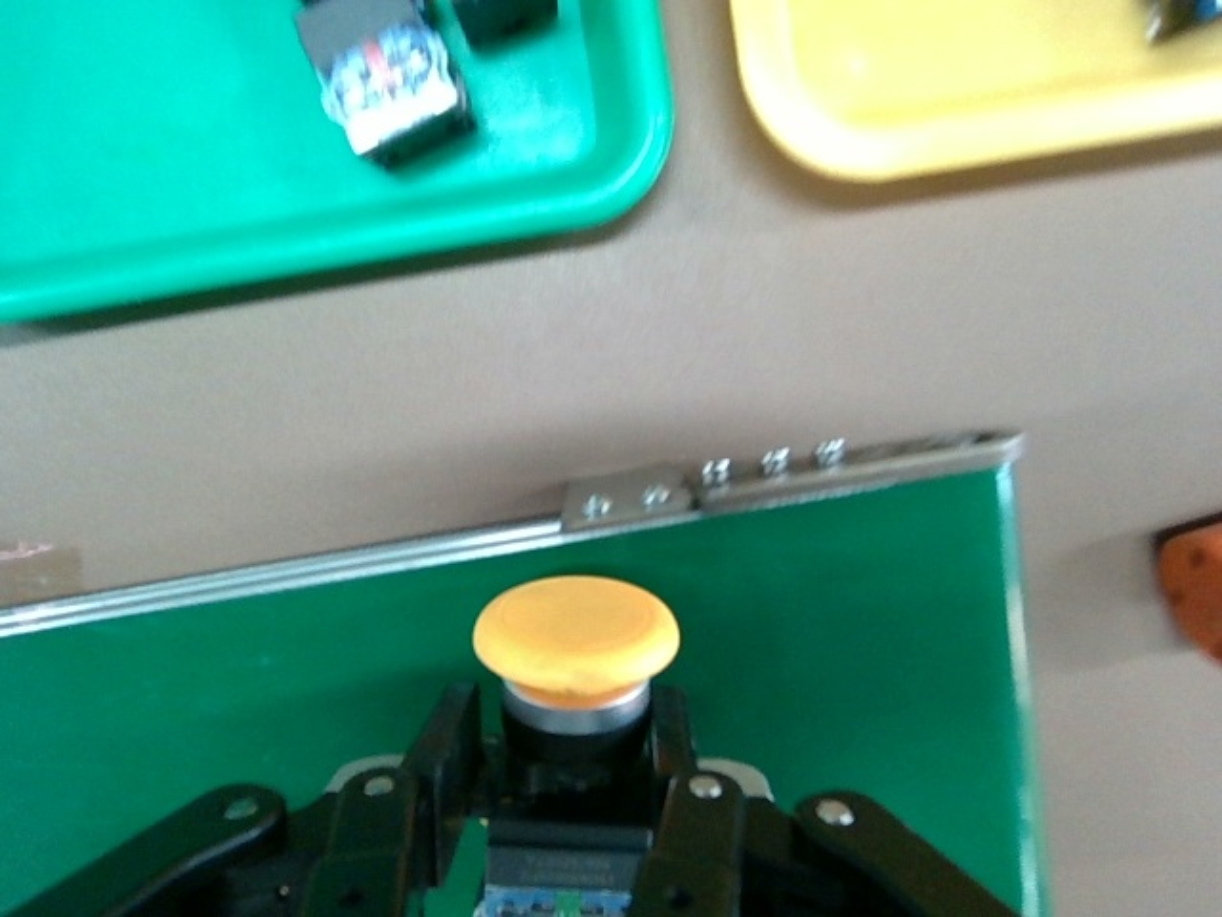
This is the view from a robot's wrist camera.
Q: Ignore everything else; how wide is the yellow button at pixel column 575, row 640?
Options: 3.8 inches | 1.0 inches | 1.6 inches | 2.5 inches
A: 1.6 inches
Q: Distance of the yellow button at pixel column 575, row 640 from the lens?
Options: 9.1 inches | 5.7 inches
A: 5.7 inches
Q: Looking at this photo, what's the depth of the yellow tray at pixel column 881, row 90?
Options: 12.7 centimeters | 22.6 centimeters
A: 22.6 centimeters
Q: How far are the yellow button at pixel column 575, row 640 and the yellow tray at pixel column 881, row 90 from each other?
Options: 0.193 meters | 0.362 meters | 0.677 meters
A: 0.193 meters
